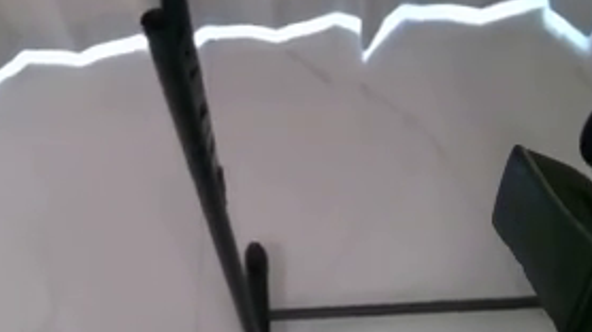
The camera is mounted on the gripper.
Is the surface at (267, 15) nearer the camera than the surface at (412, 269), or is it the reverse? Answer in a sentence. Comparing how far the surface at (267, 15) and the surface at (412, 269) are from the camera, the nearer is the surface at (412, 269).
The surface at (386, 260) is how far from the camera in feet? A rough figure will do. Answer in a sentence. The range from the camera to the surface at (386, 260) is 4 feet.
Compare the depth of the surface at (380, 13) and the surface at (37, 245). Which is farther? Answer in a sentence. Comparing how far the surface at (380, 13) and the surface at (37, 245) are from the camera, the farther is the surface at (380, 13).
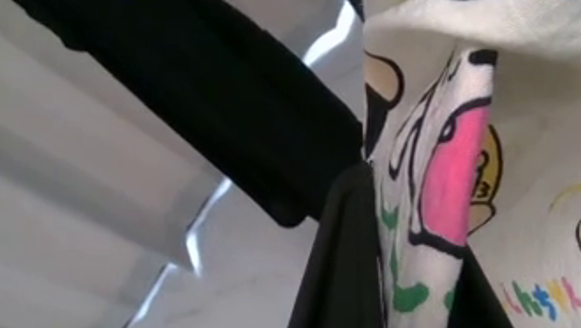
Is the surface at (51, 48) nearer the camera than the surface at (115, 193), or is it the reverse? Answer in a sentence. Comparing how far the surface at (51, 48) and the surface at (115, 193) are from the camera, the nearer is the surface at (51, 48).
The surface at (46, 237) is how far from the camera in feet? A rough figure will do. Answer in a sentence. The range from the camera to the surface at (46, 237) is 4 feet.
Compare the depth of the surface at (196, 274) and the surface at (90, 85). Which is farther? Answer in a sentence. Comparing how far the surface at (196, 274) and the surface at (90, 85) are from the camera, the farther is the surface at (196, 274).
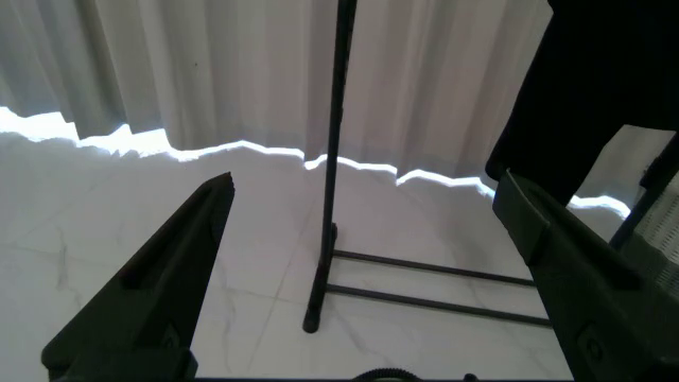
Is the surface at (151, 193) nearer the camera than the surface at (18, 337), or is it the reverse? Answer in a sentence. Comparing how far the surface at (151, 193) and the surface at (18, 337) are from the camera, the nearer is the surface at (18, 337).
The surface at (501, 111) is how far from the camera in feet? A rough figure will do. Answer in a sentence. The range from the camera to the surface at (501, 111) is 5 feet.
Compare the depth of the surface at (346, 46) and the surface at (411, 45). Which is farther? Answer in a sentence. Comparing how far the surface at (346, 46) and the surface at (411, 45) are from the camera, the farther is the surface at (411, 45).
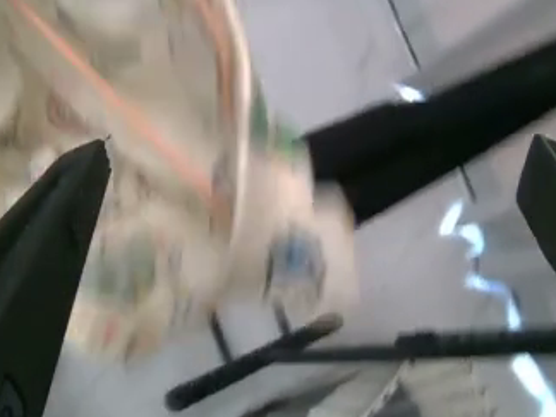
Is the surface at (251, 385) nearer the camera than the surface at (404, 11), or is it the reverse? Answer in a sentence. Comparing how far the surface at (251, 385) and the surface at (404, 11) are from the camera, the nearer is the surface at (251, 385).
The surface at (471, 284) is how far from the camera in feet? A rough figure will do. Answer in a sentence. The range from the camera to the surface at (471, 284) is 5 feet.
